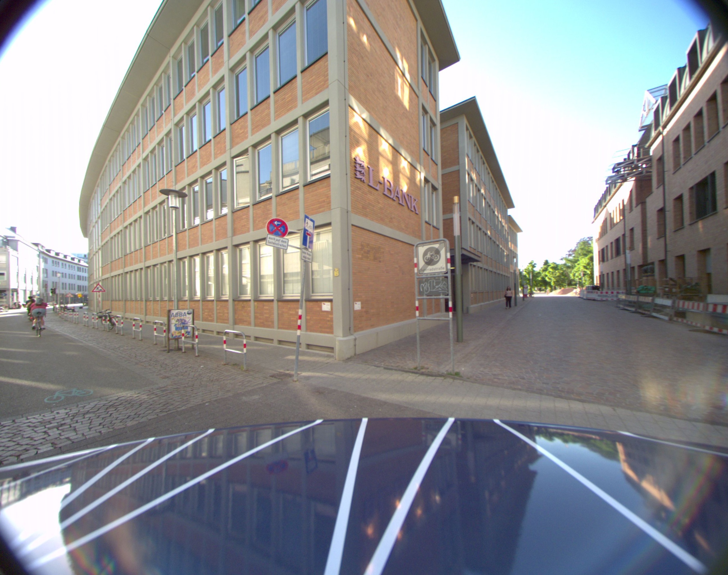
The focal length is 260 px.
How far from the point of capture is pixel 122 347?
913 centimetres

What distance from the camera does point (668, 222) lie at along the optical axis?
1759cm

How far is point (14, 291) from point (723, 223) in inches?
3840

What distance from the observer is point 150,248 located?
14.5 metres

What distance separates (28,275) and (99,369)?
91.3 m

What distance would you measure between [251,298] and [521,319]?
44.1 ft

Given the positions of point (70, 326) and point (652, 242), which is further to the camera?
point (652, 242)

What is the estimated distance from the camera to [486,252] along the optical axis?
2281 centimetres

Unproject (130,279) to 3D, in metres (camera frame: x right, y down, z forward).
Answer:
(-16.08, -0.74, 17.48)

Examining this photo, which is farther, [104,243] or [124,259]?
[104,243]

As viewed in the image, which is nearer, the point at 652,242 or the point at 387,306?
the point at 387,306

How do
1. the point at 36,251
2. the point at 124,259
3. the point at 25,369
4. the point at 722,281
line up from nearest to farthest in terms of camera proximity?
the point at 25,369, the point at 722,281, the point at 124,259, the point at 36,251

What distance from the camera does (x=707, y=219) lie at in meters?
13.3

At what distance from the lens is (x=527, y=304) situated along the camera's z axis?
25.6 meters

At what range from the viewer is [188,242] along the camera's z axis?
11312mm

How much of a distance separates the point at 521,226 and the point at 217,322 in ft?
169

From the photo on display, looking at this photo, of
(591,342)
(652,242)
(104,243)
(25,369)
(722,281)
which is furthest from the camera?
(104,243)

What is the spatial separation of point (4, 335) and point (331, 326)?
58.5 feet

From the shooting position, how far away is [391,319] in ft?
27.8

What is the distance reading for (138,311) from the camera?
638 inches

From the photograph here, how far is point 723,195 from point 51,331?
34.3m

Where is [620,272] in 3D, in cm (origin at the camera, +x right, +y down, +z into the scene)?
(3015, -207, 3018)

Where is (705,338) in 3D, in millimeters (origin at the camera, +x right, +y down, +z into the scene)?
(11000, 1547, 8267)
